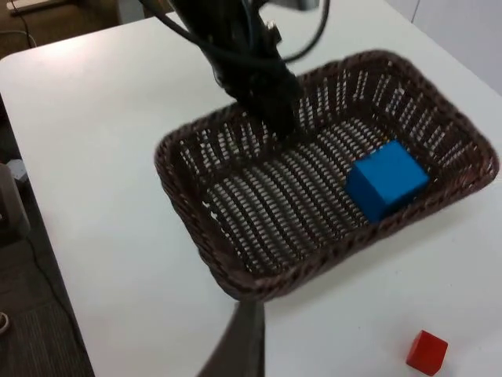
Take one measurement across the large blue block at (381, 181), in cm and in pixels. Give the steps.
Real size ≈ 8.3 cm
Endpoints: (355, 203), (412, 158)
Apparent size = √((412 - 355)² + (203 - 158)²) = 73 px
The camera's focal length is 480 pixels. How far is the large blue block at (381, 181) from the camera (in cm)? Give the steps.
Depth = focal length · real size / apparent size = 480 · 8.3 / 73 = 54.6 cm
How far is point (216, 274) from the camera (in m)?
0.46
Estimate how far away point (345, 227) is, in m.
0.58
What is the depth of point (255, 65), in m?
0.45
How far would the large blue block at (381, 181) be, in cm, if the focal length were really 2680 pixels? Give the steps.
Depth = focal length · real size / apparent size = 2680 · 8.3 / 73 = 304.7 cm
